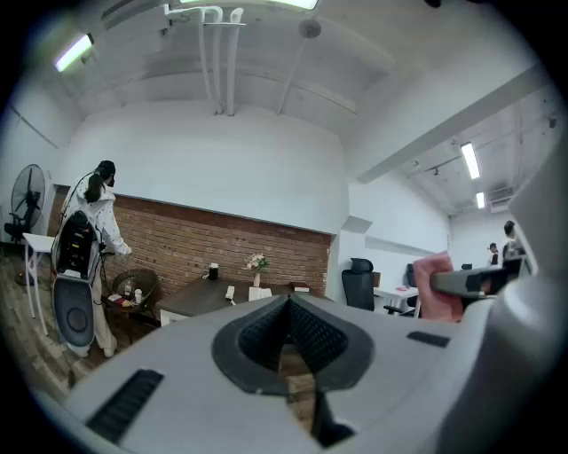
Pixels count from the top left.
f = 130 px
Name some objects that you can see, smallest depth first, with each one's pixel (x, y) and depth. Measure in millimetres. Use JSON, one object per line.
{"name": "black cup", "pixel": [213, 270], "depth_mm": 1144}
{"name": "white table", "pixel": [396, 297], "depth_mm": 1256}
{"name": "black office chair", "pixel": [357, 281], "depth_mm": 1328}

